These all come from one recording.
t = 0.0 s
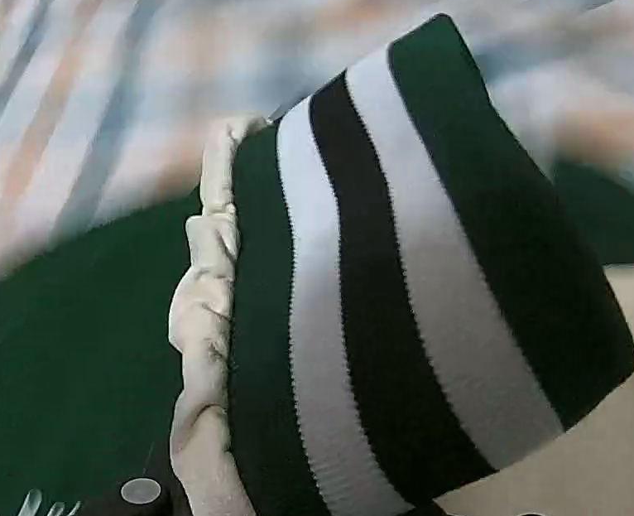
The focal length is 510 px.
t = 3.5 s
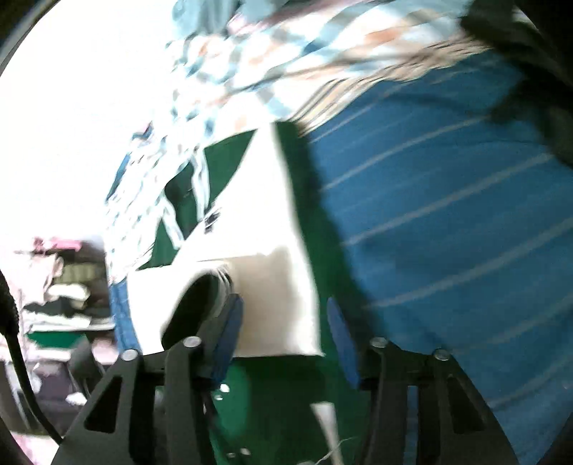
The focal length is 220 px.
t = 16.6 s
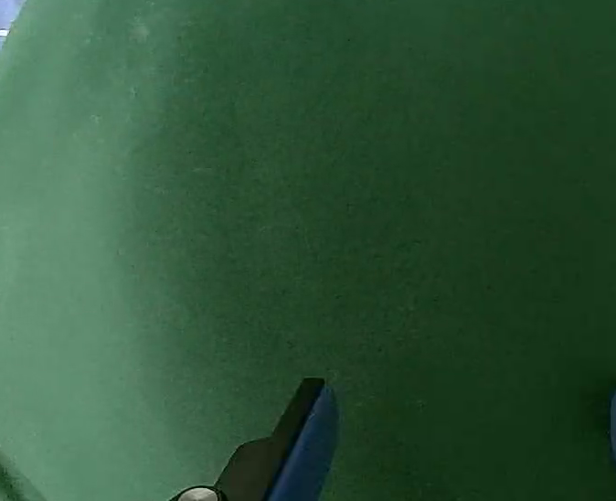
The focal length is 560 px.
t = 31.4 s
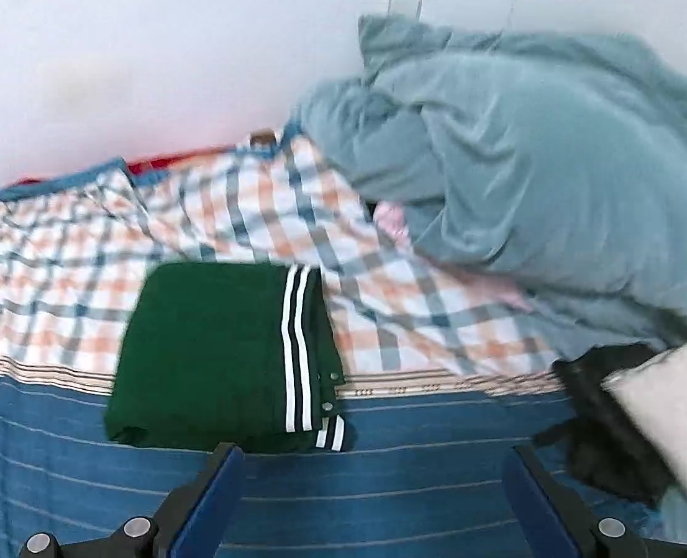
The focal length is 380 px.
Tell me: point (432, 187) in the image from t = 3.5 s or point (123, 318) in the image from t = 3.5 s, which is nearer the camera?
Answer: point (432, 187) in the image from t = 3.5 s
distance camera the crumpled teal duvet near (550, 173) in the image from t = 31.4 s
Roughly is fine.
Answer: 24 inches
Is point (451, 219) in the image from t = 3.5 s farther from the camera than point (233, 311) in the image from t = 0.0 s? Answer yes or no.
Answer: yes
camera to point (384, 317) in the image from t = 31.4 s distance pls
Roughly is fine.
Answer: 31 inches
